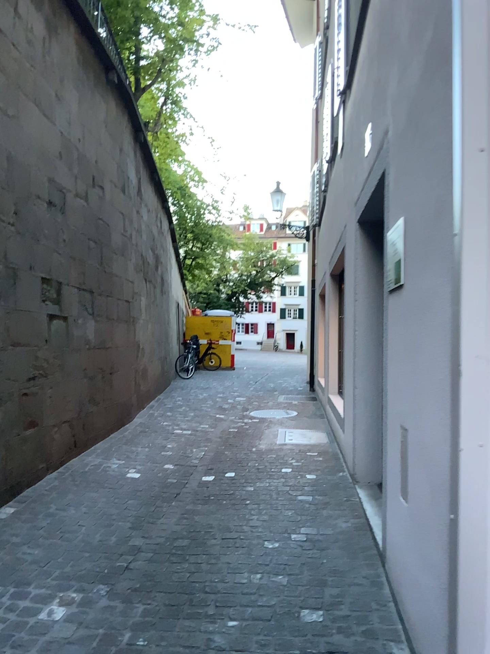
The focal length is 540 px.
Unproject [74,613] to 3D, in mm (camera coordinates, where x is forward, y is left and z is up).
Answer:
(2428, 765, -1320)

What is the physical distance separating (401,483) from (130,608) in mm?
1350

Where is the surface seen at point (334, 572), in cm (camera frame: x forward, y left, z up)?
(274, -46, -128)

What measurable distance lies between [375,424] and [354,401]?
1.35ft

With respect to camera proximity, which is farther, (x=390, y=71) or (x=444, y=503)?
(x=390, y=71)

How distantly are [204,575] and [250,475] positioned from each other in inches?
68.8

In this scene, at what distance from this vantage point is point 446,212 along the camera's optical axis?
1621mm

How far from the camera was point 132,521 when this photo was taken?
3473 mm

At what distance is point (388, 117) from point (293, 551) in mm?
2357

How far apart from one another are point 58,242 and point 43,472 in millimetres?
2041

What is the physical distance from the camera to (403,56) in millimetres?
2270

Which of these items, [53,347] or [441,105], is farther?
[53,347]

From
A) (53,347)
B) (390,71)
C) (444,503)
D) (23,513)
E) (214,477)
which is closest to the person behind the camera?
(444,503)

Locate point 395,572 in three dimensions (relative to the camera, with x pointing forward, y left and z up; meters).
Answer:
(2.39, -0.67, -1.12)

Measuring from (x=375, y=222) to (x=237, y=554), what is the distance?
2.30 m

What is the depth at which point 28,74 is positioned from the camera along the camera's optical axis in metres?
4.33

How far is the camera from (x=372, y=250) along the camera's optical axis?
4.03 metres

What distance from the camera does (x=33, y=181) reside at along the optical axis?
4414mm

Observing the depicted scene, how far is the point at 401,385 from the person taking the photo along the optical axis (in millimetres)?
2320

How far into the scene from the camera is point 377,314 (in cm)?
397

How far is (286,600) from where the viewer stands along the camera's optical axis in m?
2.48

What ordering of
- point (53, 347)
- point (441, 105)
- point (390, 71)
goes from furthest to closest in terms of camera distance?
1. point (53, 347)
2. point (390, 71)
3. point (441, 105)

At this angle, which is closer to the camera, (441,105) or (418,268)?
(441,105)
